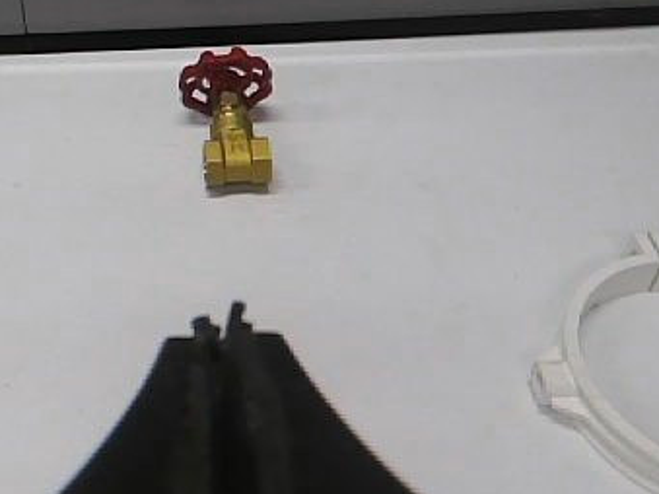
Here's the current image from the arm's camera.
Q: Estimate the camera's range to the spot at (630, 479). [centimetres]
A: 40.1 cm from the camera.
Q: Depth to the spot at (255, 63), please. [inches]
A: 19.9 in from the camera.
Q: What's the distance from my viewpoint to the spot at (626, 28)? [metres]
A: Looks like 0.631 m.
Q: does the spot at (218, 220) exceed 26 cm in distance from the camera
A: Yes.
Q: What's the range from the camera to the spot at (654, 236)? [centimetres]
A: It's roughly 48.8 cm from the lens.
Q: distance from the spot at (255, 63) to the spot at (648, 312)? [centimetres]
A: ~22.7 cm
